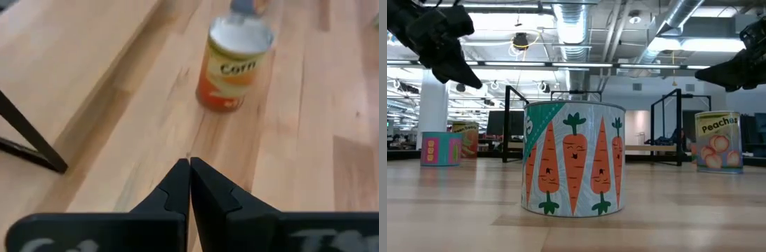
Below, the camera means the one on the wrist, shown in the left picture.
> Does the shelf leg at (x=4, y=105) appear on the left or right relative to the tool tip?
Left
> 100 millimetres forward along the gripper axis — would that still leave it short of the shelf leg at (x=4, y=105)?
No
